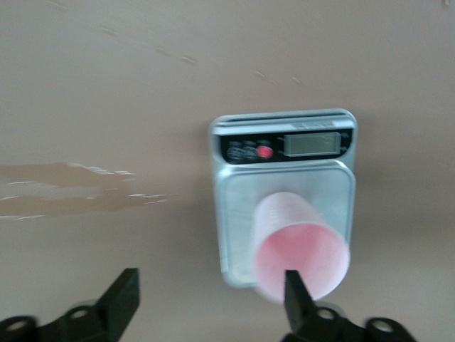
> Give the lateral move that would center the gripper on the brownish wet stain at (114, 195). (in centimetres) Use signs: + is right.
-12.6
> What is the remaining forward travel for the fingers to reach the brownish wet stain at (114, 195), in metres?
0.163
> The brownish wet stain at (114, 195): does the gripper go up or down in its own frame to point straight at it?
up
